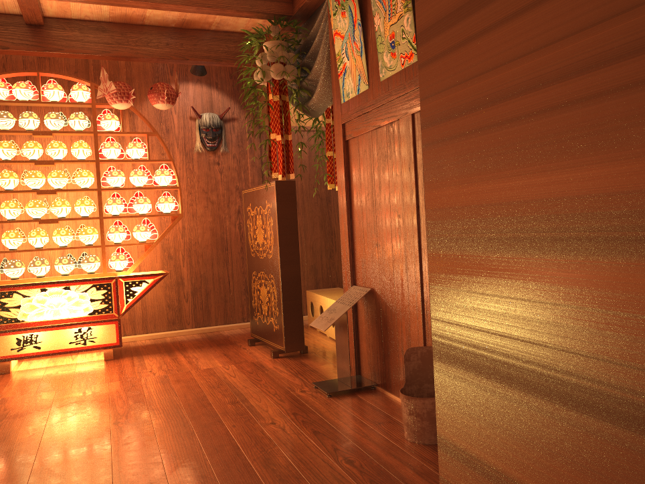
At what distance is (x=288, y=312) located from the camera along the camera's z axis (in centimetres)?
416

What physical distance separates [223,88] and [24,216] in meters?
2.06

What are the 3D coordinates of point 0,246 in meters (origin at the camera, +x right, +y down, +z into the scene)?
(-2.64, 0.03, 5.05)

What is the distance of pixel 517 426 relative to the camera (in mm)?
310

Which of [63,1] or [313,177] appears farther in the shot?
[313,177]

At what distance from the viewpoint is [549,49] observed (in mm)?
271

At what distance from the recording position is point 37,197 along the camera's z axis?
5.14 metres

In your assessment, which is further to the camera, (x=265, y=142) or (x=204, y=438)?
(x=265, y=142)

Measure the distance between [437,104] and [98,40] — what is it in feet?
15.5

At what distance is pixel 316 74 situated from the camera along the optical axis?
13.1 ft

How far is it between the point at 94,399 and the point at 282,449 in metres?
1.51

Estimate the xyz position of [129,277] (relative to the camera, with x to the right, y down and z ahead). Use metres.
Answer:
(-1.48, 0.27, 4.67)

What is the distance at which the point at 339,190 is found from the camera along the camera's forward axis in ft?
11.6

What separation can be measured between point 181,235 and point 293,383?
2.48m

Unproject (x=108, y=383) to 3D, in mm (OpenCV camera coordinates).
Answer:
(-1348, 893, 3837)

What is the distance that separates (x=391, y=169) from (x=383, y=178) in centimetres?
10

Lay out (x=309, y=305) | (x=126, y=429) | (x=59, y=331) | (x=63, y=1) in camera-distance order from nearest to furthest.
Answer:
(x=126, y=429), (x=63, y=1), (x=59, y=331), (x=309, y=305)

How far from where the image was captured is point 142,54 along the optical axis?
4631mm

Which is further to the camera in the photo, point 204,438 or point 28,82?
point 28,82

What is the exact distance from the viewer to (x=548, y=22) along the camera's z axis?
27 centimetres

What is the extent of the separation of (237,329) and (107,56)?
2.58 metres

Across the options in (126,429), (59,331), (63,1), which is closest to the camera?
(126,429)

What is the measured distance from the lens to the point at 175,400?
131 inches
